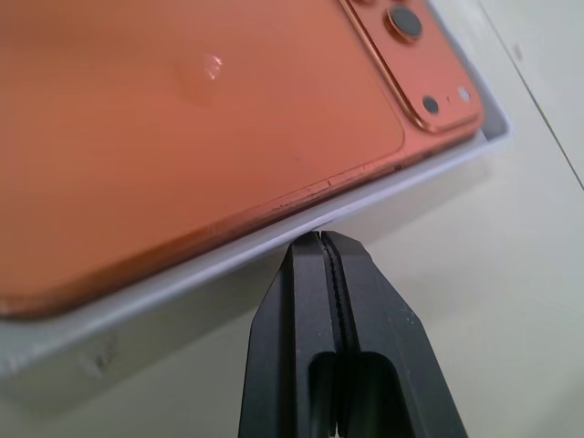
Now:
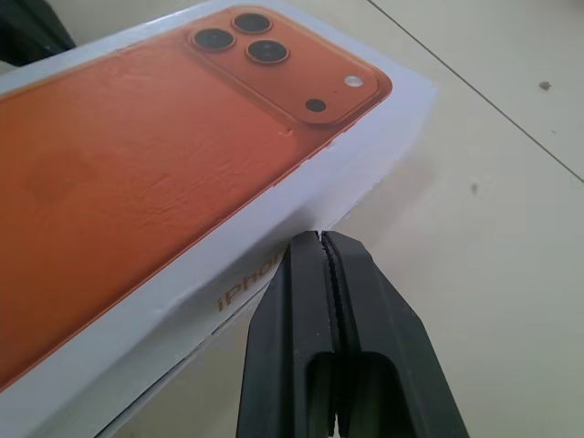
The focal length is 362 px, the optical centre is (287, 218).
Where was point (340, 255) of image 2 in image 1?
on the gripper
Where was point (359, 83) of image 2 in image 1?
moved
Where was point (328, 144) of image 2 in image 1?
moved
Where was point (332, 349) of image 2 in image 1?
on the gripper
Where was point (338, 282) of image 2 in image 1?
on the gripper
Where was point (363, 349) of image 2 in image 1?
on the gripper
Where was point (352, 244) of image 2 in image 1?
on the gripper
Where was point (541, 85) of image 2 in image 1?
out of view
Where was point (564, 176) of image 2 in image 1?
out of view
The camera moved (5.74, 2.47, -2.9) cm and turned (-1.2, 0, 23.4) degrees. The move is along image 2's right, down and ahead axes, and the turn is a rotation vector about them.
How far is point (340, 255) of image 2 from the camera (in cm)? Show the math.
Same point in image 1: it moves with the camera, so can't triangulate
Depth: about 8.4 cm
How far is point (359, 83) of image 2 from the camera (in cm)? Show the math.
Same point in image 1: it moved, so can't triangulate
Depth: about 11.7 cm
